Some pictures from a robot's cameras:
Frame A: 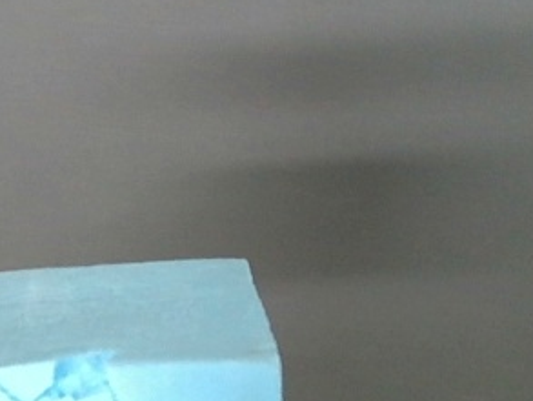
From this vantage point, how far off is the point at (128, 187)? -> 37.1 cm.
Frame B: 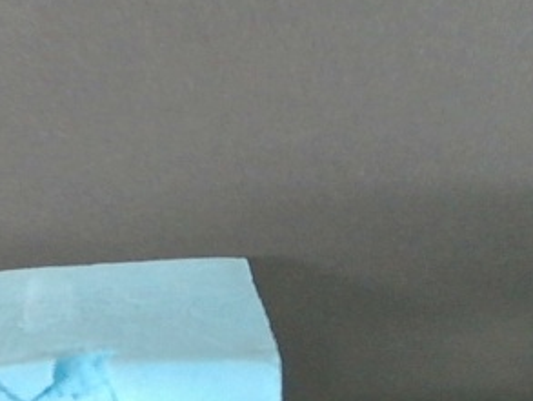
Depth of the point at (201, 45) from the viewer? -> 16.0 cm.
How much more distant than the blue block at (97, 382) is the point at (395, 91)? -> 5.9 cm.
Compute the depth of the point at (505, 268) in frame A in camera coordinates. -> 41.2 cm.
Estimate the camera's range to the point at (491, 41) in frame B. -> 16.9 cm.
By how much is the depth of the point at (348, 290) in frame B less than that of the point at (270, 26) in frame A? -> 17.8 cm.
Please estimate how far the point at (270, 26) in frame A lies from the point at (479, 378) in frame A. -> 24.0 cm.
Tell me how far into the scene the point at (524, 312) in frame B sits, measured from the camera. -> 18.1 cm.
